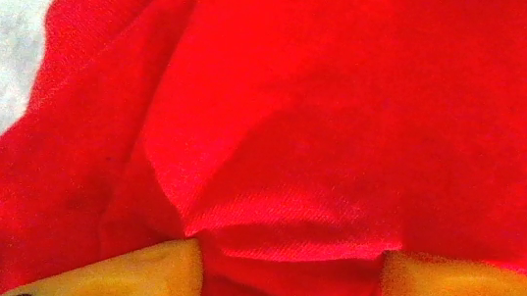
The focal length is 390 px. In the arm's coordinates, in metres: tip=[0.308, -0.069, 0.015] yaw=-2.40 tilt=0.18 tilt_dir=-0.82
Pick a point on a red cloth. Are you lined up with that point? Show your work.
Red cloth: pixel (355, 84)
Where the gripper would land: (290, 258)
Offset right in the picture ~ 0.013 m
Offset up in the picture ~ 0.044 m
Picture right, in the arm's axes = (cos(yaw), sin(yaw)) = (cos(-2.40), sin(-2.40)) = (-0.737, -0.675)
Picture up, in the arm's axes = (-sin(yaw), cos(yaw)) = (0.675, -0.737)
Move = offset right * picture right + offset up * picture up = 0.013 * (-0.737, -0.675) + 0.044 * (0.675, -0.737) = (0.020, -0.041) m
Goal = tip + move = (0.308, -0.069) + (0.020, -0.041) = (0.328, -0.110) m
Length of the move = sqrt(0.020**2 + (-0.041)**2) = 0.046 m
Lined up (within 0.02 m)? 0.046 >= 0.02, so no
